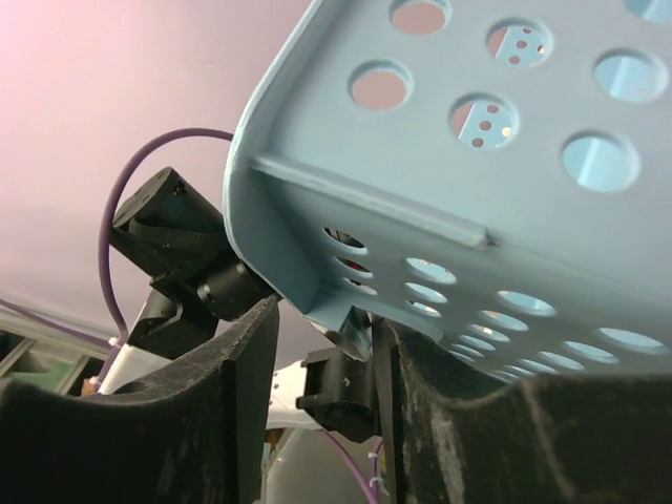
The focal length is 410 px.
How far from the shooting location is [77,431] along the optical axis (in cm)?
4.2

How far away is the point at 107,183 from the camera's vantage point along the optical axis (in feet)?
2.04

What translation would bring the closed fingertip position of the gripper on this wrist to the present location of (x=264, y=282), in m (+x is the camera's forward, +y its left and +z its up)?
(0.167, 0.052, -0.002)

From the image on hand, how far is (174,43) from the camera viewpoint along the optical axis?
54.4cm

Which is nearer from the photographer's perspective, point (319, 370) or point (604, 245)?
point (604, 245)

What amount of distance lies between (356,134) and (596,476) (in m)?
0.06

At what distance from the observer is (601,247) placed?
6.3 cm

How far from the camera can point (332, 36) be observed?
0.08m

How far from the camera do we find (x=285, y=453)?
86.5cm

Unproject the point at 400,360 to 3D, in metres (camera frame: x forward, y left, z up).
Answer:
(0.091, -0.014, -0.023)

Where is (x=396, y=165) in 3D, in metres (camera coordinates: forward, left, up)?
(0.071, -0.010, 0.015)

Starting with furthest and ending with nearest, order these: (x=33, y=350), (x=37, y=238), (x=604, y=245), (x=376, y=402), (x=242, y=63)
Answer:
(x=33, y=350), (x=37, y=238), (x=242, y=63), (x=376, y=402), (x=604, y=245)

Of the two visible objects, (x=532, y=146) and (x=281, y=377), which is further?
(x=281, y=377)

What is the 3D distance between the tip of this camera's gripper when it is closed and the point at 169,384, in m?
0.08

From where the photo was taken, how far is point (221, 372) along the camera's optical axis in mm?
83

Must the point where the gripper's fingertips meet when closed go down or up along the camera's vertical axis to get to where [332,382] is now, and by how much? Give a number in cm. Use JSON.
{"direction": "down", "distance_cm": 11.2}

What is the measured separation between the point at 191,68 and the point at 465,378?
1.973ft

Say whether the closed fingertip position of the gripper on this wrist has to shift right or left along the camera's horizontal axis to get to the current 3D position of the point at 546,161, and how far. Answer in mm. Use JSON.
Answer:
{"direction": "right", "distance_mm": 40}

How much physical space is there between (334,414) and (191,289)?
0.20 meters

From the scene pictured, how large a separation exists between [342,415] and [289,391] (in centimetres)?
6.5

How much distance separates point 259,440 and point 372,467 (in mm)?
485

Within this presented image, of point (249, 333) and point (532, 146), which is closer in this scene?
point (532, 146)

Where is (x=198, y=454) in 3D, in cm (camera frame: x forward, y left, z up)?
(6.7, 2.3, -3.3)

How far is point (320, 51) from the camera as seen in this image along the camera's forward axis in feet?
0.27

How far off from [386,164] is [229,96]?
57.2 cm

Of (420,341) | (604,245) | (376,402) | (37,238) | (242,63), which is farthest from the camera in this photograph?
(37,238)

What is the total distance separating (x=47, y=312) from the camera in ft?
2.35
